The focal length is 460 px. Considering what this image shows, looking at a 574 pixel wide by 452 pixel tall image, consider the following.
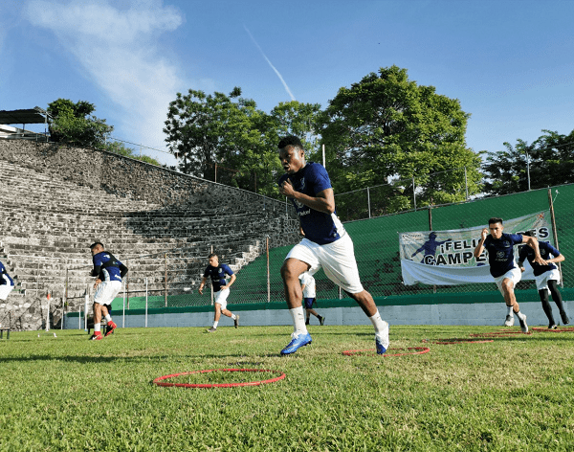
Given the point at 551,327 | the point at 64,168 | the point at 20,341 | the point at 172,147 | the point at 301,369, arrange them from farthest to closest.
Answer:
the point at 172,147, the point at 64,168, the point at 20,341, the point at 551,327, the point at 301,369

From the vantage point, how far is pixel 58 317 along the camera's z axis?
19312 millimetres

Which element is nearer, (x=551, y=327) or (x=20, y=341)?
(x=551, y=327)

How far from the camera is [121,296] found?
20.2 m

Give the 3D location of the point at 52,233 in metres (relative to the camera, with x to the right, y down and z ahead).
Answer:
(-12.08, 0.37, 23.80)

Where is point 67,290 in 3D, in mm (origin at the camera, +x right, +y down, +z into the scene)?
(-9141, 2689, 19266)

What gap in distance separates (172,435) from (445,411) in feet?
4.23

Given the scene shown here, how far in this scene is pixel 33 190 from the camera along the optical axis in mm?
29609

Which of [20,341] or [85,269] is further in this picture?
[85,269]

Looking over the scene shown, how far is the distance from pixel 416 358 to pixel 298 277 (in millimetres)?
1362

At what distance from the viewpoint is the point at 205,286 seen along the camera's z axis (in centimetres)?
2072

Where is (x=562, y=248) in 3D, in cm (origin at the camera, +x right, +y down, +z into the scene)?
(738, 60, 1237)

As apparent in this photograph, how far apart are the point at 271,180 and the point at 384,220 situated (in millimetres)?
20354

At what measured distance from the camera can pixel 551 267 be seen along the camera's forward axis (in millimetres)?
8930

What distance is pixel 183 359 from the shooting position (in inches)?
192

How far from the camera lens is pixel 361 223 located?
17.8 m

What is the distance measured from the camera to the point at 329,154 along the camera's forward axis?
99.3ft

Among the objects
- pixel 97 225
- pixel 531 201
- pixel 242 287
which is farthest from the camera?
pixel 97 225

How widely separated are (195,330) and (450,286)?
7348 millimetres

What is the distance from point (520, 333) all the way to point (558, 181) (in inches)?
967

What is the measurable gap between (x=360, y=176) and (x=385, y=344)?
23.8 metres

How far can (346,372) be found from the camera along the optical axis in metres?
3.52

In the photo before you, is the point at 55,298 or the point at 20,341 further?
the point at 55,298
